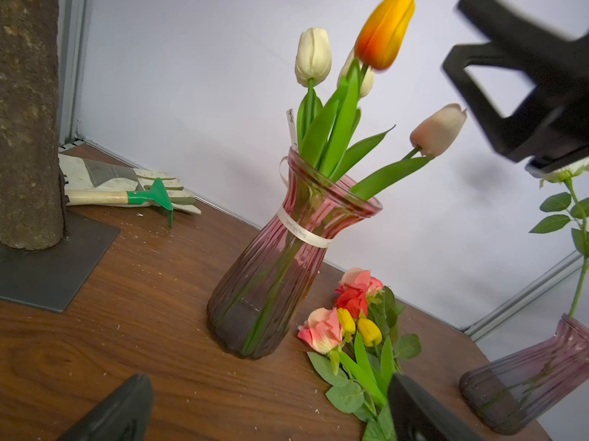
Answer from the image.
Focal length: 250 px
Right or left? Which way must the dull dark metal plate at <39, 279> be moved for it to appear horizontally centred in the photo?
right
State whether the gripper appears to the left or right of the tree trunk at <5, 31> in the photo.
right
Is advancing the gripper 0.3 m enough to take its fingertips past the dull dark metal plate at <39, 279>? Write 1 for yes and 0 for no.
1
